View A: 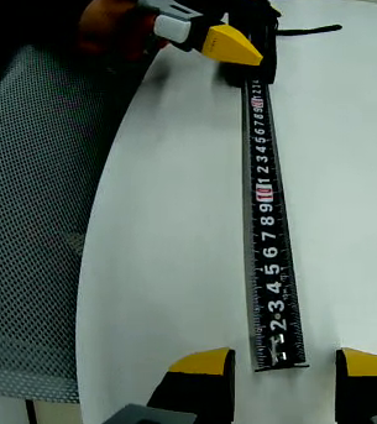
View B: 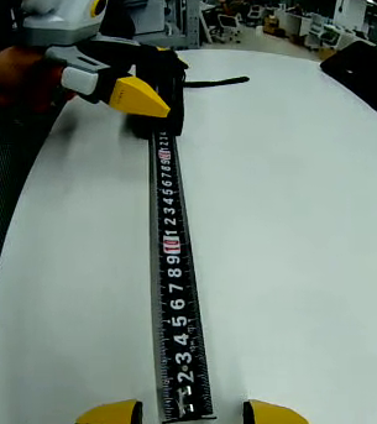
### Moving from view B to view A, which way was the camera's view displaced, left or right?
left

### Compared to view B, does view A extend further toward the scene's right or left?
left

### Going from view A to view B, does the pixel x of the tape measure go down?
yes

